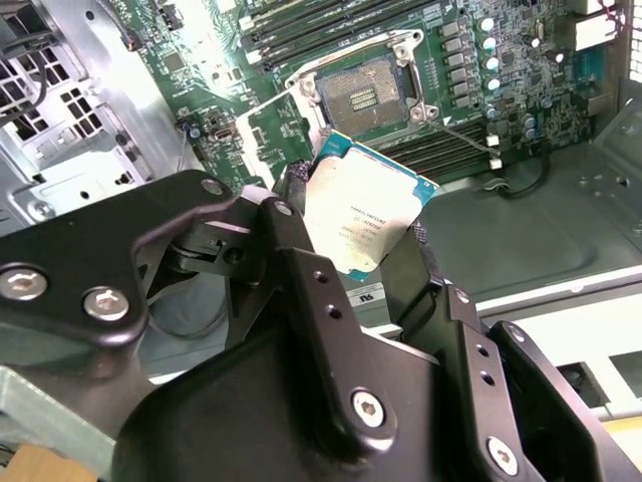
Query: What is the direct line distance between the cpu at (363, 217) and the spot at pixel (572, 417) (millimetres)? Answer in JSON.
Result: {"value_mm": 87}
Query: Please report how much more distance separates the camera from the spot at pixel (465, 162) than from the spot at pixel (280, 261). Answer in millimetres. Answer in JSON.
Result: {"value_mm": 232}
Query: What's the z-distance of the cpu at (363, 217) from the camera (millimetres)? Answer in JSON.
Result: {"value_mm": 147}
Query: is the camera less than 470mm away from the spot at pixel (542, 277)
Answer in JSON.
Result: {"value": true}
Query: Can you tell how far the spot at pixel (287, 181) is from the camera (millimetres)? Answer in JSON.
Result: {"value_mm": 136}
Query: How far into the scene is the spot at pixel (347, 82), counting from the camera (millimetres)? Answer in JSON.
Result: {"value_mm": 290}
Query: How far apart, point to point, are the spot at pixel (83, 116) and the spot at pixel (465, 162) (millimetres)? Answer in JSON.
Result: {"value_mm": 304}
